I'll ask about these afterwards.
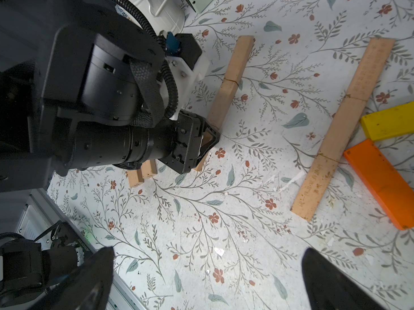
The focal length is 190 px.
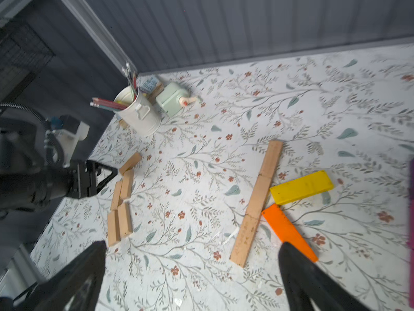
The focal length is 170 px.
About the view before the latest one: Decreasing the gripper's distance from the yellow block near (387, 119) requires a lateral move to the right.
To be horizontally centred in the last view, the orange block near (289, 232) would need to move left.
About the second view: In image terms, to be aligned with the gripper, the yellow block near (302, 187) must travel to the left.
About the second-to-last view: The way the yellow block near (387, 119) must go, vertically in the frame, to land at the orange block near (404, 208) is down.
